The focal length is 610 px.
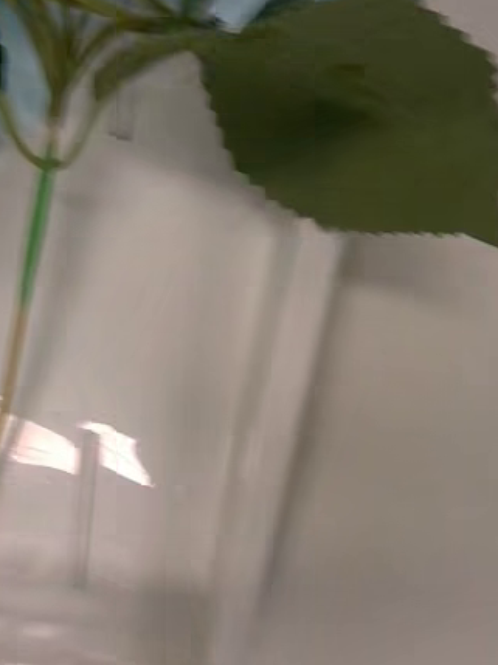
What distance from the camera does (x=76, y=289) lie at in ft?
0.708

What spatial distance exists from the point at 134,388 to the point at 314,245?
0.083 m

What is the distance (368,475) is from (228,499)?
57 mm

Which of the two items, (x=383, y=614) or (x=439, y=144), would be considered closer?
(x=439, y=144)

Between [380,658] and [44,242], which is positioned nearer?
[44,242]

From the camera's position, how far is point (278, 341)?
223 millimetres

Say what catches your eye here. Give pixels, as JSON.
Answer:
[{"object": "large leaf", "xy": [368, 109]}]

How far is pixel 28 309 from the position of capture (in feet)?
0.715

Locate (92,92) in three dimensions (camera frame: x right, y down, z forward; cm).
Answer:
(-4.8, -7.4, 19.7)

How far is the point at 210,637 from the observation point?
0.267m

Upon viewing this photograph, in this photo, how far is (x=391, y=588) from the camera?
10.13 inches

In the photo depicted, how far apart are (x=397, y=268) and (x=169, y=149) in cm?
8.7

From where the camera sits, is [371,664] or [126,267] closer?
[126,267]

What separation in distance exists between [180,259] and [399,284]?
0.255 ft

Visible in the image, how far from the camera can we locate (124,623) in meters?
0.257

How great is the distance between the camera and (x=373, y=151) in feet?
0.521

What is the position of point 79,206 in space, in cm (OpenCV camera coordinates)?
(-5.5, -4.1, 20.8)

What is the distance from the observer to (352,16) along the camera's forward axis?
0.124m
